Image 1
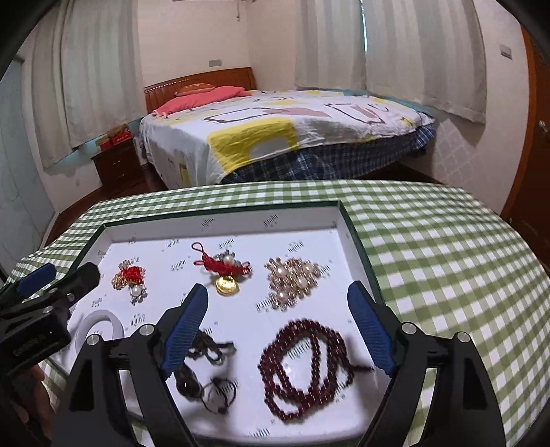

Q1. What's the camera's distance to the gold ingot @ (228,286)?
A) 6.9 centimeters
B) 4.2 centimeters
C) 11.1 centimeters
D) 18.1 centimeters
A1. D

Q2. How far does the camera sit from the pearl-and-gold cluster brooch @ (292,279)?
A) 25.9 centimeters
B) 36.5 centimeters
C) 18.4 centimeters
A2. C

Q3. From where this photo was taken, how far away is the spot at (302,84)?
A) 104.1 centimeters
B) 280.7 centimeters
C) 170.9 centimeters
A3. C

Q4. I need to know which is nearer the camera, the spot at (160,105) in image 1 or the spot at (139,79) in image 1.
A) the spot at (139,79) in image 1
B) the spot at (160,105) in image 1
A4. A

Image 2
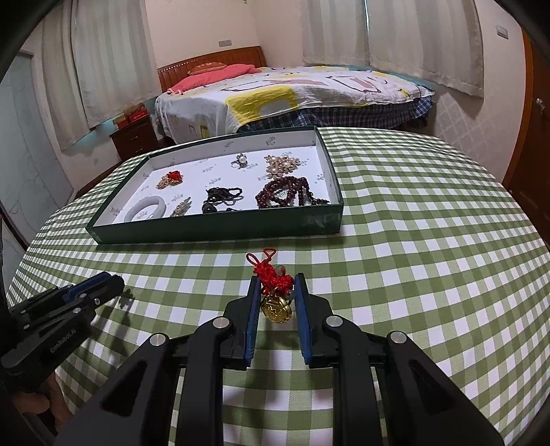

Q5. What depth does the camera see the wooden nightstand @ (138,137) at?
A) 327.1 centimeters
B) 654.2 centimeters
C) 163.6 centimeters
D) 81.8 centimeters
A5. C

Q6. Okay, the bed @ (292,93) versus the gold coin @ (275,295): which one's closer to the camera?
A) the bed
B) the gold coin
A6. B

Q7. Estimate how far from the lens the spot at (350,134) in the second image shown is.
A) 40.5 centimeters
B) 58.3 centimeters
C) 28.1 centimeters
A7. A

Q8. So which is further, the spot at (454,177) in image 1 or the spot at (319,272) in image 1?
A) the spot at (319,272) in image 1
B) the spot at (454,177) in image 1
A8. B

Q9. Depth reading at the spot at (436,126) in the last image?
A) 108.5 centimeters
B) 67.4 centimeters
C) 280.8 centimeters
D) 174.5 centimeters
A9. A

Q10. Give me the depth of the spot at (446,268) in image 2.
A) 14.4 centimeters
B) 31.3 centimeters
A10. A

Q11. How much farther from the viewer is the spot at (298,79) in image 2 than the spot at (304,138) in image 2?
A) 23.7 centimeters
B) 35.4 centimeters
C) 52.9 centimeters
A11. B

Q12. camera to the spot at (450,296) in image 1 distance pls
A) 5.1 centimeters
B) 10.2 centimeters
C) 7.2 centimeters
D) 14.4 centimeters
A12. D

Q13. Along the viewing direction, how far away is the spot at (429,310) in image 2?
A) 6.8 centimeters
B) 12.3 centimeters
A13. B

